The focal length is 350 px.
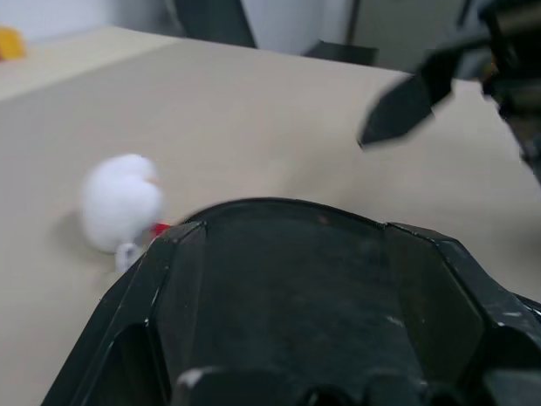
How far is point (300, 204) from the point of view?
24.8cm

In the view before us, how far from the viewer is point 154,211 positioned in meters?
0.205

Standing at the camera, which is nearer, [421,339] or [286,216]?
[421,339]

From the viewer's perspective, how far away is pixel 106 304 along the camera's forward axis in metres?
0.063

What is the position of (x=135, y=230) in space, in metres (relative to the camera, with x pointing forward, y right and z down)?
(0.203, -0.079, 0.016)

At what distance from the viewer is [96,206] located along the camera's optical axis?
0.194m

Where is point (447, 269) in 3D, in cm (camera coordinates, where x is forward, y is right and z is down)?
(7.0, 3.6, 1.4)

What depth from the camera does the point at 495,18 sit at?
152mm

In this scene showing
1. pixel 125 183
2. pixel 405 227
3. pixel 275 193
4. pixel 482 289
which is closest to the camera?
pixel 482 289

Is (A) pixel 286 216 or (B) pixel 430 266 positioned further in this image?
(A) pixel 286 216

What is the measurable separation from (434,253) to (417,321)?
17 mm

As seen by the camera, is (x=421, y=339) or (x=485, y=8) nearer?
(x=421, y=339)

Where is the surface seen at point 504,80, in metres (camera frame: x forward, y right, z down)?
(0.158, 0.109, -0.057)

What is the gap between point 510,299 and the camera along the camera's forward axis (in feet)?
0.206

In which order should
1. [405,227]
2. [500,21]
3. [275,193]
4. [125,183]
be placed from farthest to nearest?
[275,193] → [125,183] → [500,21] → [405,227]

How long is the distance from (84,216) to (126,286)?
159 millimetres

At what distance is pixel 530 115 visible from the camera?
0.161 metres

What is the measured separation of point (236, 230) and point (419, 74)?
0.139m

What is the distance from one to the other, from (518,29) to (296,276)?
159 millimetres

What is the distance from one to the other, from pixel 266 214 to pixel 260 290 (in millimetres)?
63

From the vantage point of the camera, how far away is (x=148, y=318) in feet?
0.194

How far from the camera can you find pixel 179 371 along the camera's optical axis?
0.226 feet
